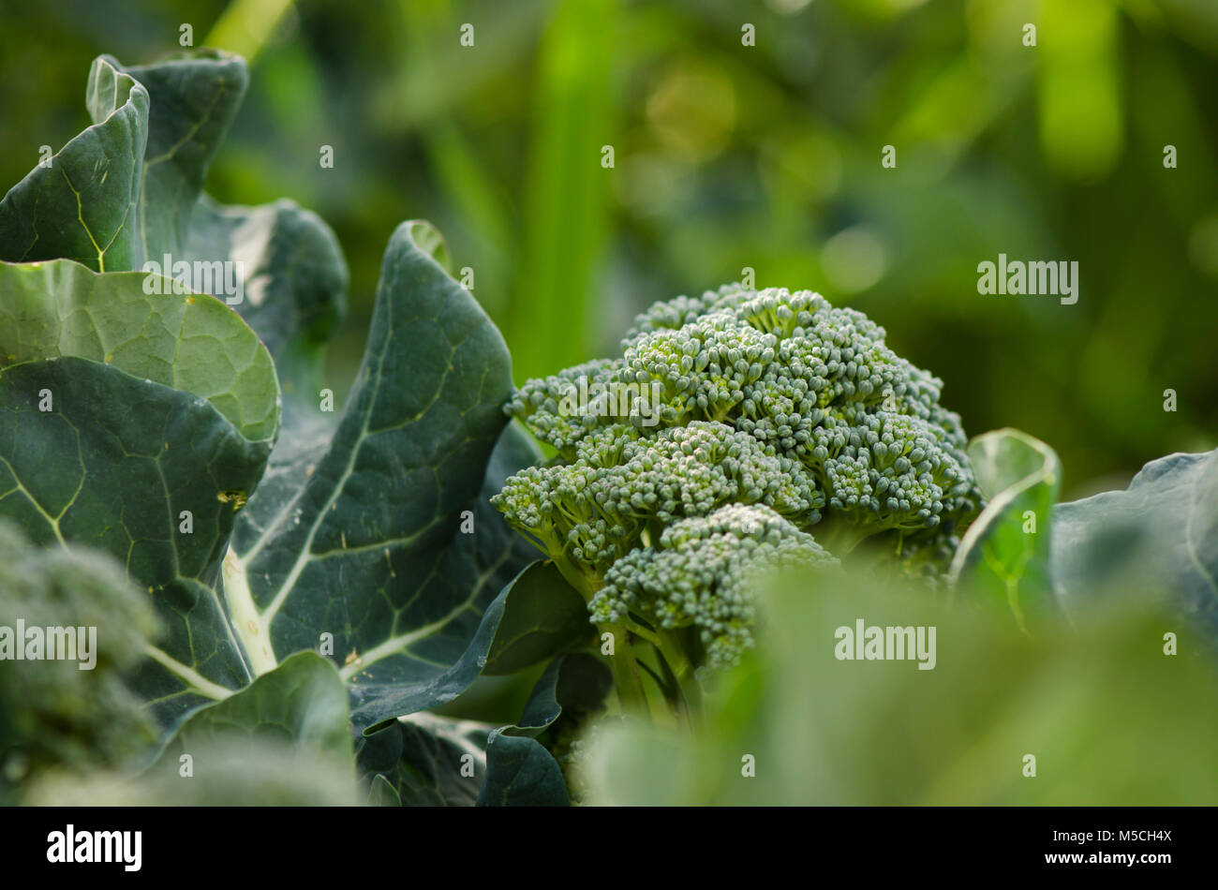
Find the distance between the broccoli stem at <626, 673> and the camera.
Approximately 0.356 meters.

How much is the distance from the broccoli floret at <735, 450> to the dark green leaf at <390, 504>?
Approximately 0.095 meters.

Quick one: depth of the spot at <223, 326>?
Approximately 0.342 meters.

Which one is less deep in the scene, the spot at <1043, 655> or the broccoli floret at <735, 450>?
The spot at <1043, 655>.

hey which is further back, the dark green leaf at <390, 504> or the spot at <804, 682>
The dark green leaf at <390, 504>.

I want to know how far the spot at <726, 378> is from the camera.
Approximately 0.352 meters.

